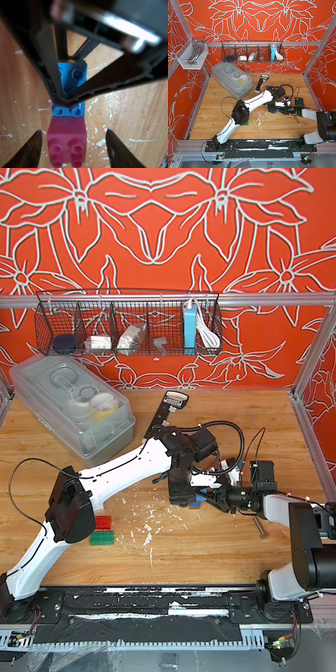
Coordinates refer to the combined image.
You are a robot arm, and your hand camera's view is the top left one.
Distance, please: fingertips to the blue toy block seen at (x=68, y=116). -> 2.3 cm
